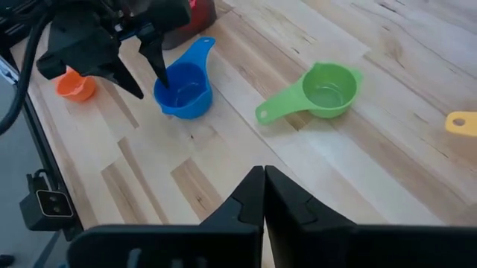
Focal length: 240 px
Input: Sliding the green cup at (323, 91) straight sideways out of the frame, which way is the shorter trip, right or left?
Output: Right
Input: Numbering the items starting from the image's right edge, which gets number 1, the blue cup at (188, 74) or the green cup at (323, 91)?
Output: The green cup
